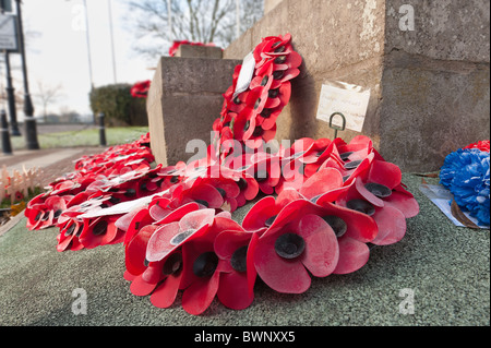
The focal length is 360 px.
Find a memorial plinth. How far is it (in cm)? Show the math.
Position in the image: (187, 99)
Edges: (159, 163), (210, 47)
Span in the image = √((210 - 159)² + (163 - 47)²) = 127 px
Real span ≈ 50.4 cm
Depth = focal length × real span / span in the image = 360 × 50.4 / 127 = 142.9 cm
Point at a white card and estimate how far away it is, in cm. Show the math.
Position in the image: (344, 104)
Edges: (321, 95), (366, 114)
Span in the image = √((366 - 321)² + (114 - 95)²) = 49 px
Real span ≈ 11.4 cm
Depth = focal length × real span / span in the image = 360 × 11.4 / 49 = 83.8 cm
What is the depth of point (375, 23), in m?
0.769
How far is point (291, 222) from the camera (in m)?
0.577
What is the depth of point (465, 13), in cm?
77.4
